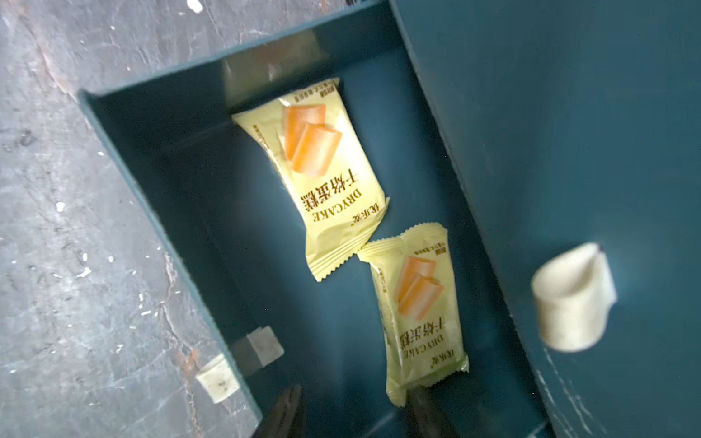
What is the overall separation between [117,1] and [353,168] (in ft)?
0.407

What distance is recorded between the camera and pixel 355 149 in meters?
0.154

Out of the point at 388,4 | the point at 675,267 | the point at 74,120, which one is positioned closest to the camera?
the point at 675,267

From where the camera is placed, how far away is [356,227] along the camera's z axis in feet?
0.524

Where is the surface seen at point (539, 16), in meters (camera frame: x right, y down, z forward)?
(0.038, -0.038, 0.062)

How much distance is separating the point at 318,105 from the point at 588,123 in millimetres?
111

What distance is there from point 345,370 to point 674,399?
130mm

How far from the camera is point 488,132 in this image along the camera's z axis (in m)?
0.085

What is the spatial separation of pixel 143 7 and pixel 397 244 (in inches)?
6.28

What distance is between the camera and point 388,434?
16.8cm

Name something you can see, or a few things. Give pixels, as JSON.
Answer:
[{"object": "open bottom drawer", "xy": [192, 250]}]

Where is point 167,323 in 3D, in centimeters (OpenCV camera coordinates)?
(-8.7, 4.7, 14.4)

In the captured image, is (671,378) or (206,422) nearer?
(671,378)

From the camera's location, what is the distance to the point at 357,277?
0.167m

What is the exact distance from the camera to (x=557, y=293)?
65 millimetres

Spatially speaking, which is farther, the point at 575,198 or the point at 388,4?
the point at 388,4

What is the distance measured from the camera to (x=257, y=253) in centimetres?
15.0

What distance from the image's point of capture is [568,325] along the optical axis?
0.207ft
